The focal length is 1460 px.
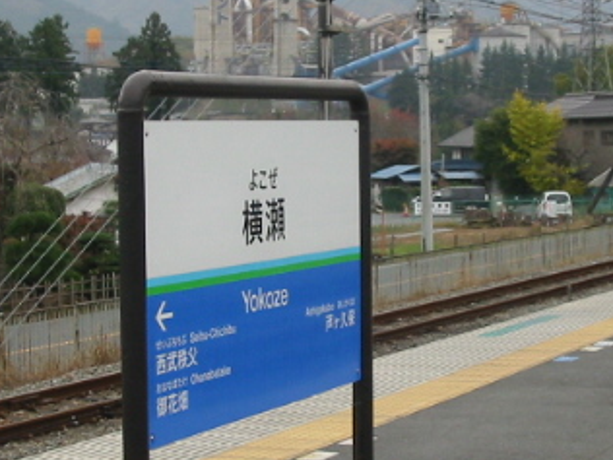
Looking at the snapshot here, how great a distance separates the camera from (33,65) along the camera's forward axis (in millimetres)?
69650

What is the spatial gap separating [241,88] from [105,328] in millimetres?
13603

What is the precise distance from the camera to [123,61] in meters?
69.5

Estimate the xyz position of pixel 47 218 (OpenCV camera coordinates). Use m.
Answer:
(-5.77, -0.26, 32.41)

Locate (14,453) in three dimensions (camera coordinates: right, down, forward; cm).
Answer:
(-232, 177, 1156)

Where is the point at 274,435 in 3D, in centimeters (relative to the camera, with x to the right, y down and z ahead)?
(-23, 146, 1037)

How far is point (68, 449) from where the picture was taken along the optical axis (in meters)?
10.7

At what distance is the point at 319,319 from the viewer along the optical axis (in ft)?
15.2

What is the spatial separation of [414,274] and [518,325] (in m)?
5.69

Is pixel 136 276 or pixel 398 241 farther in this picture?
pixel 398 241

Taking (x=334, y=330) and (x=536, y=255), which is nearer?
(x=334, y=330)

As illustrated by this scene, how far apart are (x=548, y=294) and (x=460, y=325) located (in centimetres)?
383

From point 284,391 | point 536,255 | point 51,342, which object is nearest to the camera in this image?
point 284,391

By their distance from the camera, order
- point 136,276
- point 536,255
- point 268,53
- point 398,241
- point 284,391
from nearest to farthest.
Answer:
1. point 136,276
2. point 284,391
3. point 536,255
4. point 398,241
5. point 268,53

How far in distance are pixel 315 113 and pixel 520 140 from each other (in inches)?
2412

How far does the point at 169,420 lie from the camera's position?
3.88m

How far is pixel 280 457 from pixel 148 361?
5889mm

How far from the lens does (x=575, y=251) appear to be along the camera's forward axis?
3179 centimetres

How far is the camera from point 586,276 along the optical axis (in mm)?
27403

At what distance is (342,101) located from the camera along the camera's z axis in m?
4.81

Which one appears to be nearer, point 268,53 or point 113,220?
point 113,220

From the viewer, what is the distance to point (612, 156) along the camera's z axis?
227 feet

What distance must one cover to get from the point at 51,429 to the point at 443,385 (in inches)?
135
